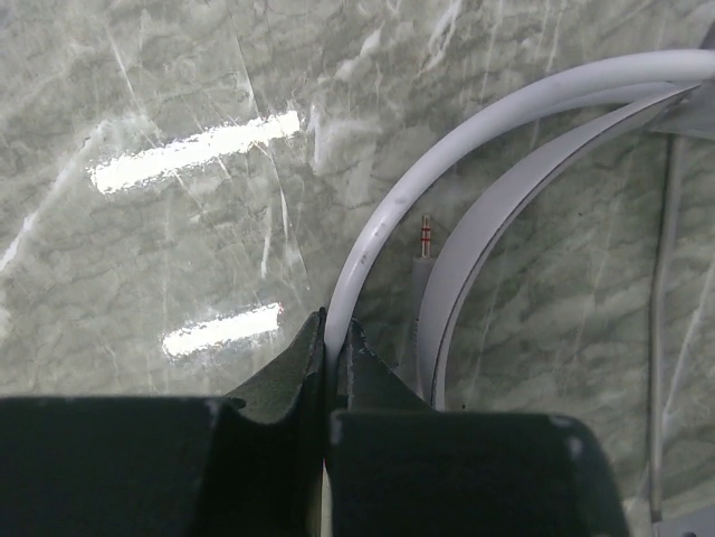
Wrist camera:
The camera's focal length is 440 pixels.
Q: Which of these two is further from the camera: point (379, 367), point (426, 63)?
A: point (426, 63)
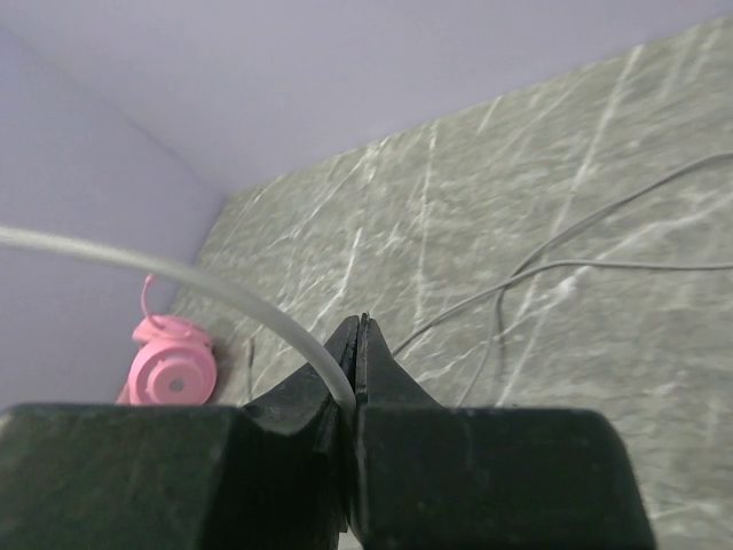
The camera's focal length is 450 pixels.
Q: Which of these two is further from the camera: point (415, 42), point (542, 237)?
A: point (415, 42)
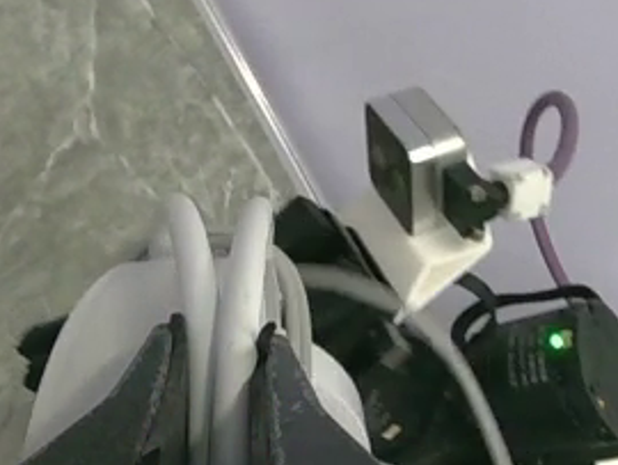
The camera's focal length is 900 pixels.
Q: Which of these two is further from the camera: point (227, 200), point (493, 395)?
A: point (227, 200)
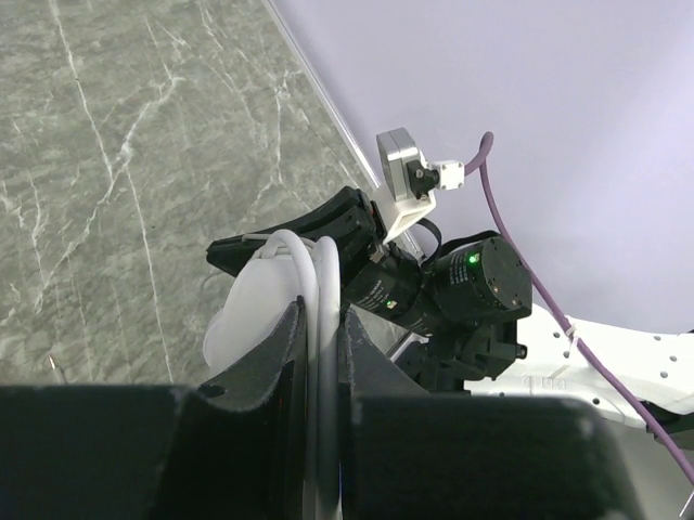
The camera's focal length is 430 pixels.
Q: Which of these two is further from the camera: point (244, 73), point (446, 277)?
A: point (244, 73)
